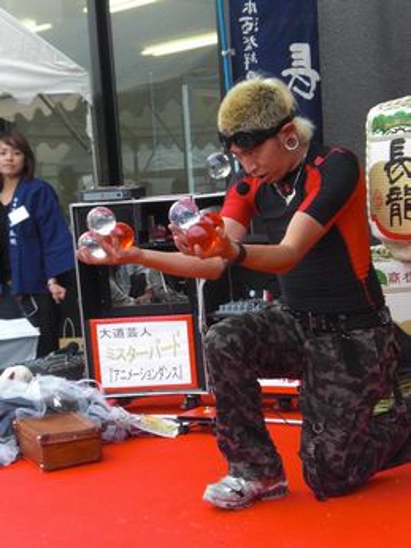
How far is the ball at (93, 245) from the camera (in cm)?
315.0
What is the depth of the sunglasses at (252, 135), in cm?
298.0
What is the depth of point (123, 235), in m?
3.112
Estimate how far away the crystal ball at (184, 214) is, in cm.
287.0
